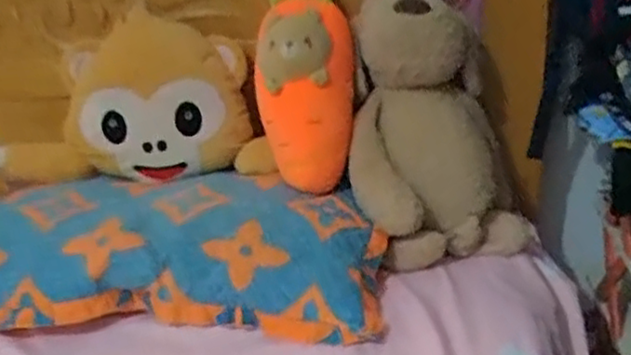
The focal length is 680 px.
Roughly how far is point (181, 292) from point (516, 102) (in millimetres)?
647

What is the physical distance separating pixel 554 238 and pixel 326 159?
0.560 m

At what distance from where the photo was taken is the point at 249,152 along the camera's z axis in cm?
112.6

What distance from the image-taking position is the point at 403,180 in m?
1.007

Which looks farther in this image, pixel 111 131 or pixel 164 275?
pixel 111 131

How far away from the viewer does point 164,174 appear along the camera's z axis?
1129mm

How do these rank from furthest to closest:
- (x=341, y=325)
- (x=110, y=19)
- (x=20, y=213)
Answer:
1. (x=110, y=19)
2. (x=20, y=213)
3. (x=341, y=325)

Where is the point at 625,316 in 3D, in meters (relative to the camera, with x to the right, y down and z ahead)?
(0.563, 0.251, 1.223)

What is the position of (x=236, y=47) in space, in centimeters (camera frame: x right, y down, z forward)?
(-14.1, -23.2, 122.8)

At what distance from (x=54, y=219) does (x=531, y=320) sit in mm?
716

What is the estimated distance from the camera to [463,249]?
1066mm

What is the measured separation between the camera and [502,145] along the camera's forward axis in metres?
1.154

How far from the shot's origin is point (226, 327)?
3.073 feet

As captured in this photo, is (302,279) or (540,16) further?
(540,16)

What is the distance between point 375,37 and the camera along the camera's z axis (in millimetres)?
1061

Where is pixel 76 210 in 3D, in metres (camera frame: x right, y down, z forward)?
(-0.368, 0.050, 1.063)

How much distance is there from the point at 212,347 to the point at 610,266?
740 millimetres

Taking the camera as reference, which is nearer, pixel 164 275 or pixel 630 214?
pixel 164 275

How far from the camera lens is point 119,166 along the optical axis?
114.9 centimetres

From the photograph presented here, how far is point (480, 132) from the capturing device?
3.583 ft

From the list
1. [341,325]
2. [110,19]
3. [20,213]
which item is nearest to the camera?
[341,325]

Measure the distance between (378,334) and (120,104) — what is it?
550mm

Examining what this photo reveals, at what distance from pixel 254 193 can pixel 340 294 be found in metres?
0.223
